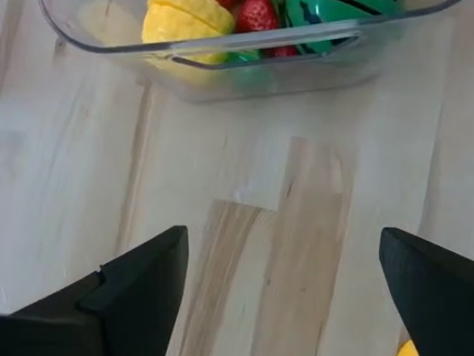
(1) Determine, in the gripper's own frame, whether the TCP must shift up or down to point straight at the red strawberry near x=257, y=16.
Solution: up
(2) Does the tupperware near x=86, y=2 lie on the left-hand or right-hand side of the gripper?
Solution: left
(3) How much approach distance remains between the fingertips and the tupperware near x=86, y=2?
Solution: ~181 mm
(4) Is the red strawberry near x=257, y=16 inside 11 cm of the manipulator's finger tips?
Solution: nope
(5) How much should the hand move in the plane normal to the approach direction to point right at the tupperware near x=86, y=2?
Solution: 128 mm to the left, 87 mm up
